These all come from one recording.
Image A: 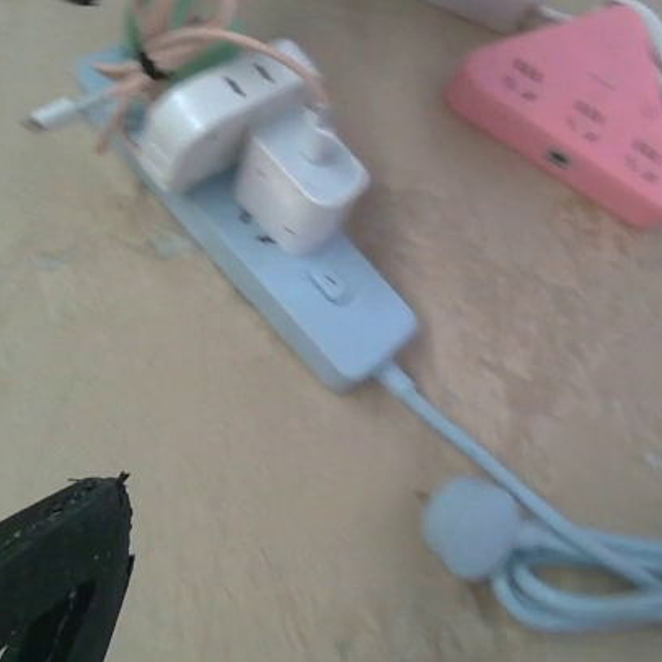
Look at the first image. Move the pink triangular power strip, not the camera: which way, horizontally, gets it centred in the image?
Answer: Left.
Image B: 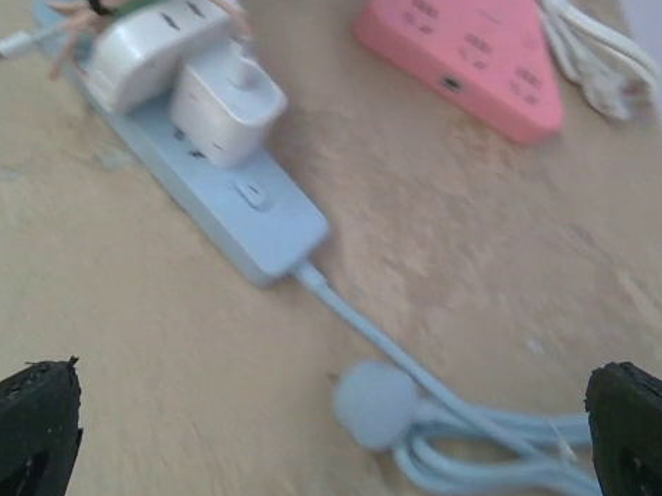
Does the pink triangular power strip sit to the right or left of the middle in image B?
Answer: Right.
